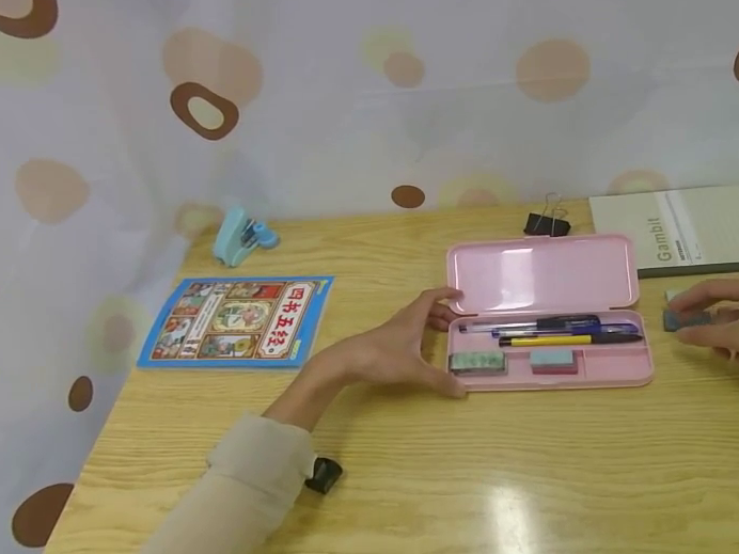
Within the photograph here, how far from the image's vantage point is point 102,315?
0.687m

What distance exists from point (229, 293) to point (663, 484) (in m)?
0.530

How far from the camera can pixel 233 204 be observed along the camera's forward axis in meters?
0.745

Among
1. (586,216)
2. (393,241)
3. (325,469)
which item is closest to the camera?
(325,469)

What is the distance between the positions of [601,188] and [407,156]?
246 millimetres

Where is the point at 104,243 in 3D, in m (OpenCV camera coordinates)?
(-0.290, -0.041, 0.654)

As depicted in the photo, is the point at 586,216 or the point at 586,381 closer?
the point at 586,381

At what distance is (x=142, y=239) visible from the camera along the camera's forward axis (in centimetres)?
69.9

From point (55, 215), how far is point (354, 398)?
36.7 cm

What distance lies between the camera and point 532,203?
65.1cm

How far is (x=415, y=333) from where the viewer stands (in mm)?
509

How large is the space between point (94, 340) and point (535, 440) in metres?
0.517

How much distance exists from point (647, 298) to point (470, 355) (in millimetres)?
209

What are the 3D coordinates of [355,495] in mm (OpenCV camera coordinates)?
(-12, 222, 486)

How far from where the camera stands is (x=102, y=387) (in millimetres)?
687

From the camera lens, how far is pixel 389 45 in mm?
529

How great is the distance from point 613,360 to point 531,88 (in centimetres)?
32.1

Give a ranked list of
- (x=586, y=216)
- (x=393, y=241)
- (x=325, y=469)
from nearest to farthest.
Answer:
(x=325, y=469)
(x=586, y=216)
(x=393, y=241)

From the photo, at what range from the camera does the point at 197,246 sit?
2.599ft

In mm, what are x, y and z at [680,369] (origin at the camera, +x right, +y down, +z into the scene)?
(299, 99, 467)

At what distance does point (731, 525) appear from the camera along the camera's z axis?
37.1 cm

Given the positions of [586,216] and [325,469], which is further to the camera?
[586,216]
